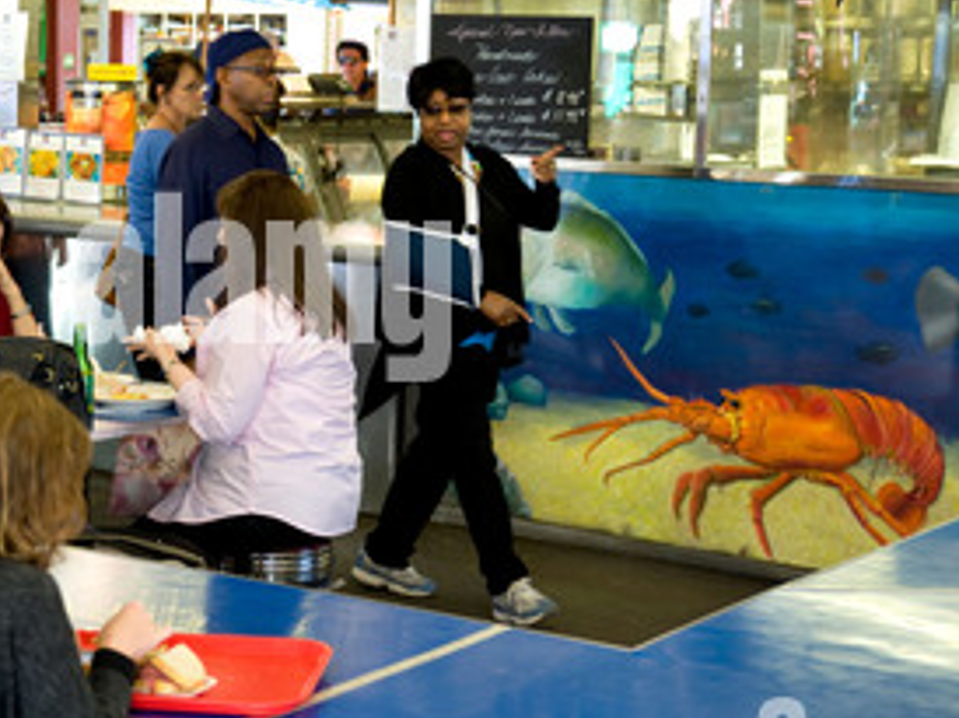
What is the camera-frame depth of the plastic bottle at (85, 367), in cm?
505.1
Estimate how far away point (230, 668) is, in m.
3.025
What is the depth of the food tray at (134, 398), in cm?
537.9
